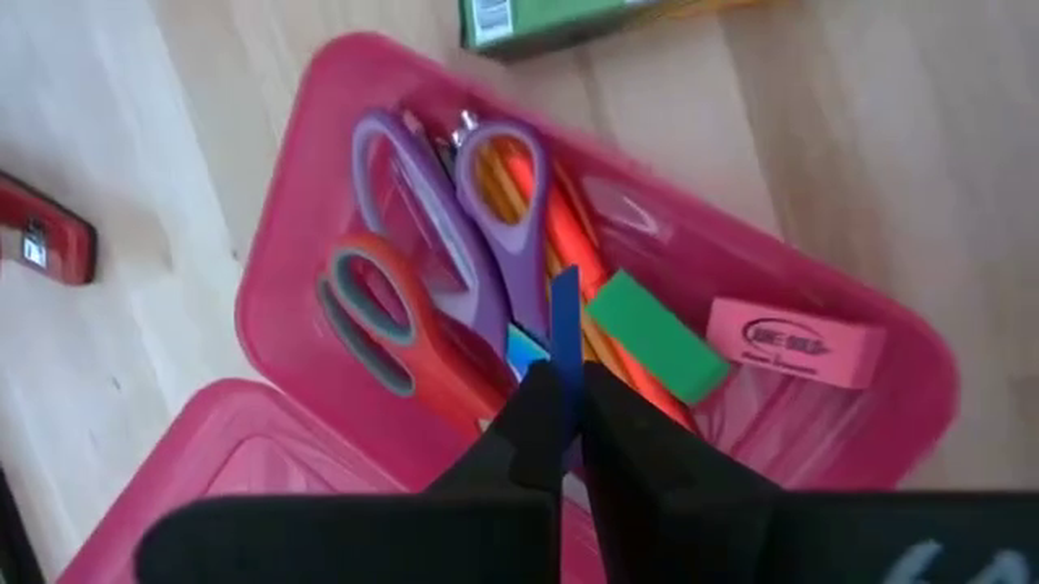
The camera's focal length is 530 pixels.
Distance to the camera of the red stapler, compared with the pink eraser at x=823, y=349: farther.
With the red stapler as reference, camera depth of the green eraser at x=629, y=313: closer.
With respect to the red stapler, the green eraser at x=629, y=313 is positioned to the right in the frame.
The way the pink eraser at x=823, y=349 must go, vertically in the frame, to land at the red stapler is up.
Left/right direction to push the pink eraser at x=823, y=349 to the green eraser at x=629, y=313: left.
